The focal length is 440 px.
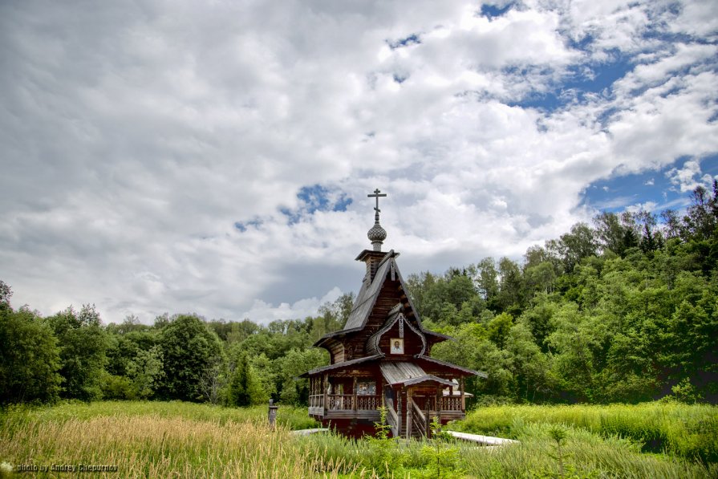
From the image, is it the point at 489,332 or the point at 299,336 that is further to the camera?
the point at 299,336

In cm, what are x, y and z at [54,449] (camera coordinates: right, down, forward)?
(-550, 379, 789)

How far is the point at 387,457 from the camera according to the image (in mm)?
8922

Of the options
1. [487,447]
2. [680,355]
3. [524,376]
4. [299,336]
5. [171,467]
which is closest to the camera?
[171,467]

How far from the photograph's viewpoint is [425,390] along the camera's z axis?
63.6 ft

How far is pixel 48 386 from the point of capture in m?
34.4

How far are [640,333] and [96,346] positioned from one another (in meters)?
48.9

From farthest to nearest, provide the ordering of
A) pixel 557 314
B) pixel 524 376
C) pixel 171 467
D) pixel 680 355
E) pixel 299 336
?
pixel 299 336
pixel 557 314
pixel 524 376
pixel 680 355
pixel 171 467

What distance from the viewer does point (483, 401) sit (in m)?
36.4

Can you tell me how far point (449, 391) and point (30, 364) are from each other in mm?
30686

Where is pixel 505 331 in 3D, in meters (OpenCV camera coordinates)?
(17.17, 10.85, 51.41)

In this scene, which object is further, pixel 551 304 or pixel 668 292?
pixel 551 304

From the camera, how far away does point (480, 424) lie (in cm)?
2261

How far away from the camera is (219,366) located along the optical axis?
165ft

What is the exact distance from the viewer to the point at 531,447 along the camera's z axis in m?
10.7

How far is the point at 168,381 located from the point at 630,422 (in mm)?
49594

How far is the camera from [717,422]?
12203mm

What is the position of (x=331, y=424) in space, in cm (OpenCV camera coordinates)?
(-133, 903, 2131)

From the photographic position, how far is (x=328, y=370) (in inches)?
814

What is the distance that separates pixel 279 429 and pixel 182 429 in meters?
2.04

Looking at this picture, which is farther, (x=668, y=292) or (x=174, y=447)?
(x=668, y=292)

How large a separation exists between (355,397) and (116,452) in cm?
1358

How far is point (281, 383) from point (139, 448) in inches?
1836
